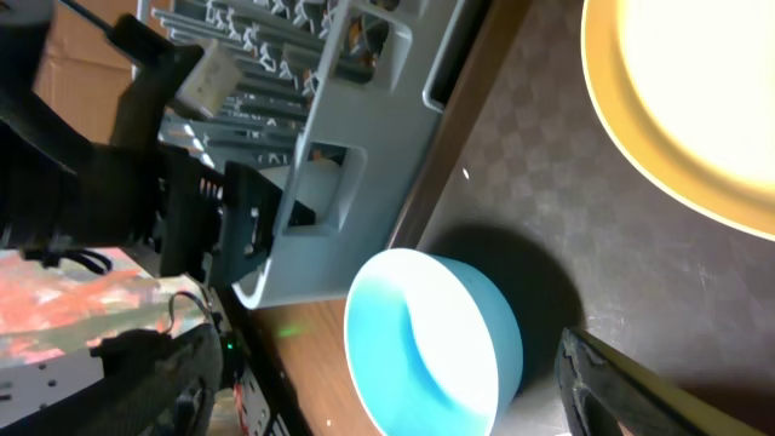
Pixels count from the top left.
Relative to the jaws, the side-to-side position of the yellow plate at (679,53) is 0.125m right.
As shown by the wrist cam, the gripper reaches the yellow plate in aim by moving up.
Relative to the jaws, the side-to-side position of the light blue bowl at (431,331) is 0.032m right.
